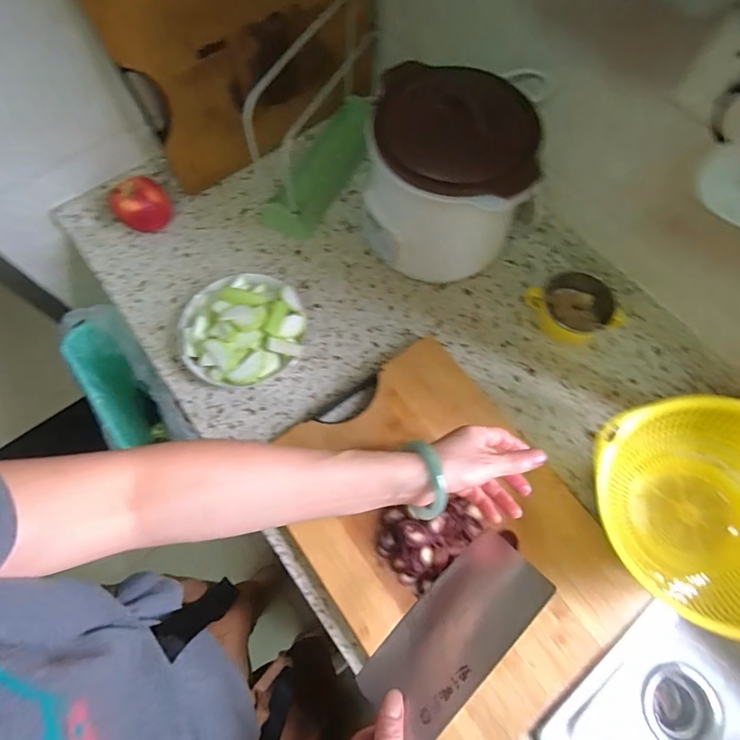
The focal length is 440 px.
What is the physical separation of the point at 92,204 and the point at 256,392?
1.308ft

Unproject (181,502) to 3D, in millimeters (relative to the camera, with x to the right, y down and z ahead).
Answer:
(-135, 95, 316)

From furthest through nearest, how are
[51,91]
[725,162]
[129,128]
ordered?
[129,128], [51,91], [725,162]

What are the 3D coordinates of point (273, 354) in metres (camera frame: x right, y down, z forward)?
(-0.128, -0.020, 0.576)

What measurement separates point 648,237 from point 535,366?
0.219 m

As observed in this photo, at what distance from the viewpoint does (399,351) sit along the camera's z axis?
23.86 inches

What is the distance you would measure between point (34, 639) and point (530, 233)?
72.4 centimetres

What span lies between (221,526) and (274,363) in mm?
273

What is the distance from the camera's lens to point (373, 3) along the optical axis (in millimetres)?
605

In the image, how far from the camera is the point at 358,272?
2.155 ft

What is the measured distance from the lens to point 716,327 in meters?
0.549

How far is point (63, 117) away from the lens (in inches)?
22.69

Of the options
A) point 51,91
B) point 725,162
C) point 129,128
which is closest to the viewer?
point 725,162

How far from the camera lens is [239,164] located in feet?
2.465

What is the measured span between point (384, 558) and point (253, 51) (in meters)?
0.695

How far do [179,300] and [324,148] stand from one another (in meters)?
0.346

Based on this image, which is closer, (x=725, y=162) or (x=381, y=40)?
(x=725, y=162)

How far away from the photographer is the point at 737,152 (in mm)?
312

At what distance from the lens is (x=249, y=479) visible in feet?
1.075

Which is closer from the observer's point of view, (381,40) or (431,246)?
(431,246)

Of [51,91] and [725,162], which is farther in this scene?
[51,91]

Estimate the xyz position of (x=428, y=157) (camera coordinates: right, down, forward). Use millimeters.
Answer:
(63, -233, 470)

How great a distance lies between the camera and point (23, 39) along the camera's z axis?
1.616ft
